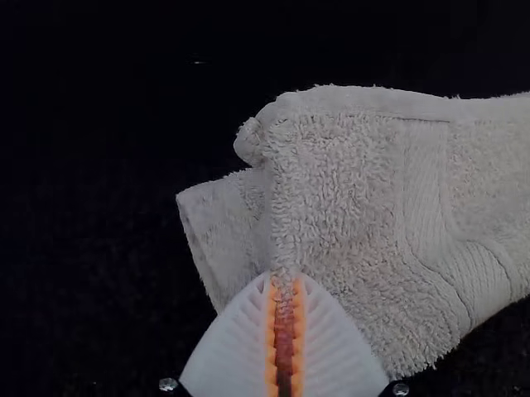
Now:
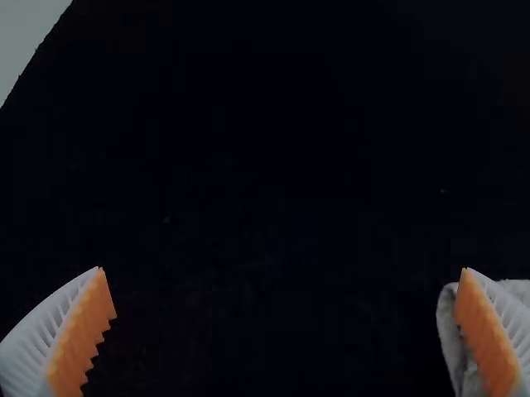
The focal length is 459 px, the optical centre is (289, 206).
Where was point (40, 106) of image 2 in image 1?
out of view
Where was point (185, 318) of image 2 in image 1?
out of view
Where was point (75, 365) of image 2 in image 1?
on the gripper
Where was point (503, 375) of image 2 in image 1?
on the gripper
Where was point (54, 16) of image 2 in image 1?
out of view
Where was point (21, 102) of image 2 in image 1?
out of view
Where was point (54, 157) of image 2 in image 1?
out of view
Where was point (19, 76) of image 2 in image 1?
out of view
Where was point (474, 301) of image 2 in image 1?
on the gripper
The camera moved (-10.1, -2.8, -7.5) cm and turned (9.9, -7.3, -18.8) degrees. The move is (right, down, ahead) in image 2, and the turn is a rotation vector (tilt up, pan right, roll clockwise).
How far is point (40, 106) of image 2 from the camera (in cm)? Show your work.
Same point in image 1: out of view, so can't triangulate
Depth ≈ 27.7 cm
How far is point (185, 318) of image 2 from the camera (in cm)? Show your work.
Same point in image 1: out of view, so can't triangulate
Depth ≈ 21.4 cm
